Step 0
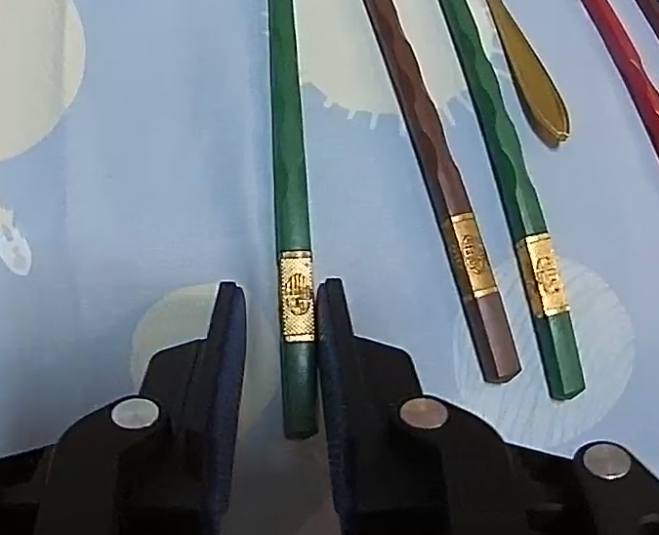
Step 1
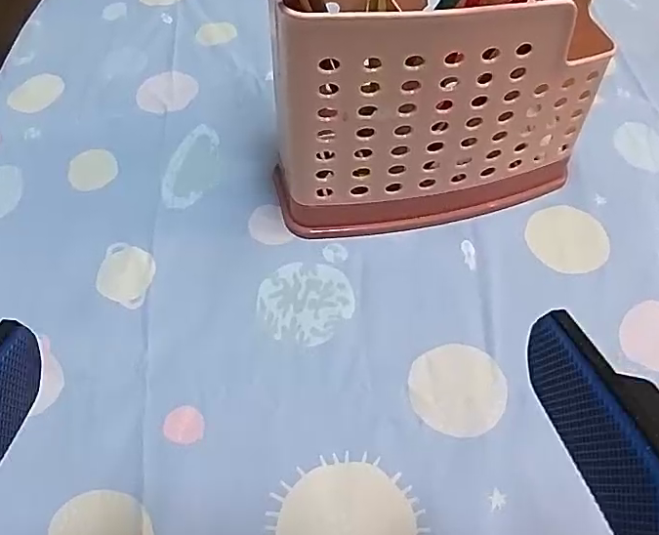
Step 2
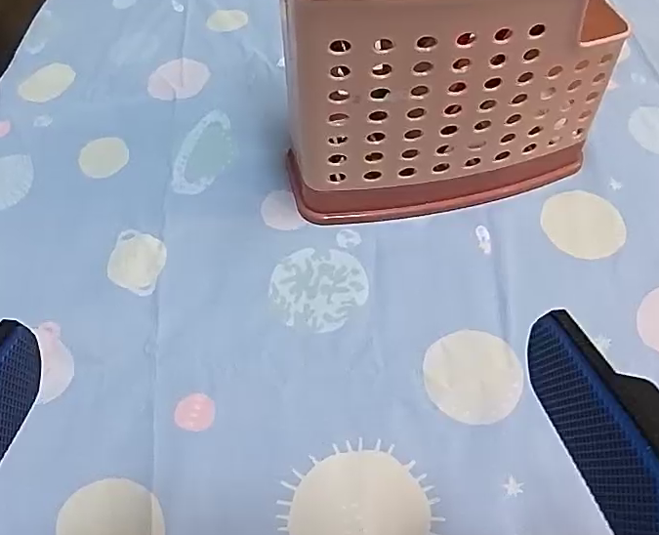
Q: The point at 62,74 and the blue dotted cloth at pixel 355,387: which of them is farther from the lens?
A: The point at 62,74
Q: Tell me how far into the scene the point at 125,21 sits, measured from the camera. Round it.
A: 45 cm
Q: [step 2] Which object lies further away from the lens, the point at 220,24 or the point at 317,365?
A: The point at 220,24
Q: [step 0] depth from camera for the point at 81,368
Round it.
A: 12 cm
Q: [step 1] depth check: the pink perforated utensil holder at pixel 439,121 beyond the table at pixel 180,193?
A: No
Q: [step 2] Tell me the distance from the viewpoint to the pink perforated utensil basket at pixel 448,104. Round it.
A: 28 cm
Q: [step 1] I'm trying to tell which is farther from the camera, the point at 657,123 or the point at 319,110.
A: The point at 657,123
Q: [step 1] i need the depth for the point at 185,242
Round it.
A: 34 cm
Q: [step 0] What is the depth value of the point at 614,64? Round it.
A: 16 cm
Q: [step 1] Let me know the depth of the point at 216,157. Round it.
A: 37 cm
